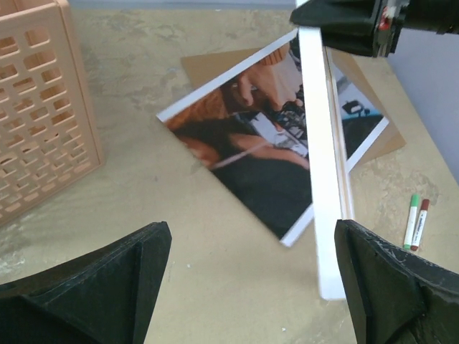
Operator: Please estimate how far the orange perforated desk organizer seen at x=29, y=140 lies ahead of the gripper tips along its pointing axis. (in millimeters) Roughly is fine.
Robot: about 140 mm
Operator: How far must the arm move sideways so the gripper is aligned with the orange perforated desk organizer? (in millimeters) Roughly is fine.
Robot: left: 222 mm
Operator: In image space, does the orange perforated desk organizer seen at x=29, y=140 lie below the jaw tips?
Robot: no
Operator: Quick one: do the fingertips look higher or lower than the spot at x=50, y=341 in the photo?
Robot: higher
